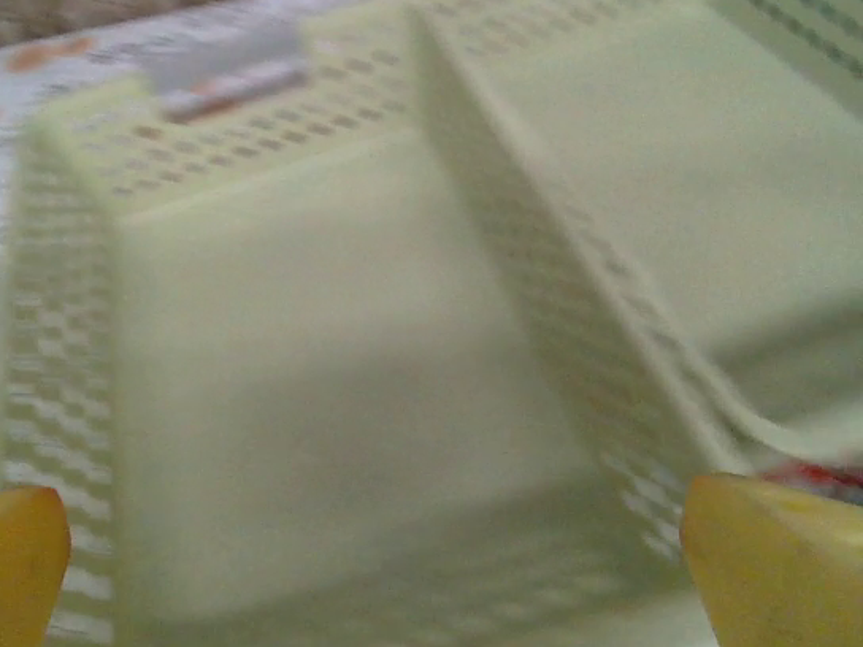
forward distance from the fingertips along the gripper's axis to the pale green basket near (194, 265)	24 centimetres
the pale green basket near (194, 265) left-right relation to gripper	Left
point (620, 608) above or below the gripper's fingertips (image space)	Below
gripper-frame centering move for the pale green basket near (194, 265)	Left 9 centimetres, down 6 centimetres
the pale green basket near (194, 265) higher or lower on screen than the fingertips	Higher
